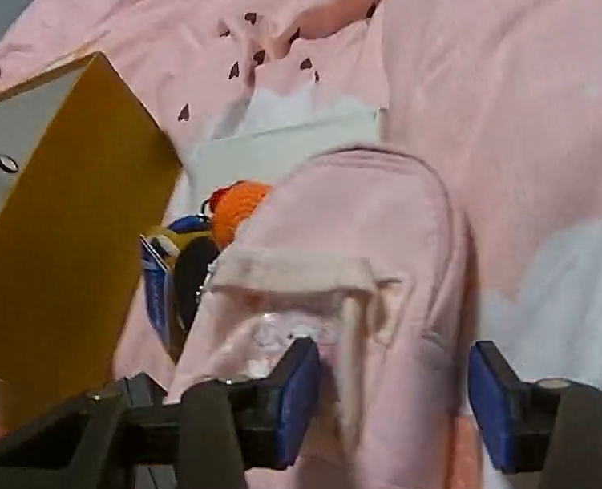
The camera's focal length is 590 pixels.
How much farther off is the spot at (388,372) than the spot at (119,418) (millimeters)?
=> My estimate is 48 mm.
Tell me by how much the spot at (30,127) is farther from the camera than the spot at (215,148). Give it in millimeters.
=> Roughly 61 mm.
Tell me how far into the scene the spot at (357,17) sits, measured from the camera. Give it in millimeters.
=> Close to 450 mm.
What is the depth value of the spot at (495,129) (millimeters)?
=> Depth: 173 mm.
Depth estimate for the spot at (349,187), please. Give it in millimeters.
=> That's 168 mm.
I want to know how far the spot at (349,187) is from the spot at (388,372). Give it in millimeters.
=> Roughly 59 mm in a straight line.
